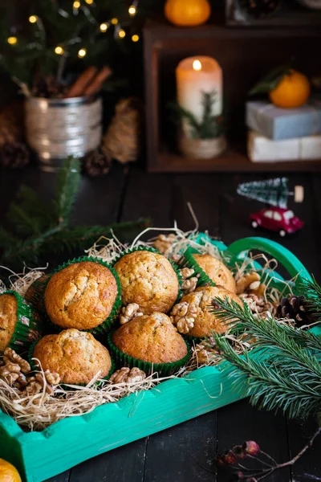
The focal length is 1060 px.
The orange tangerine at 291,91 appears at a camera distance of 1.4 m.
The estimated width of the metal tin pot is 0.1 m.
Between the green paper muffin liner at 63,385 and the white pillar candle, the one that comes first in depth is the green paper muffin liner.
The estimated depth of the metal tin pot from the camera is 1.5 m.
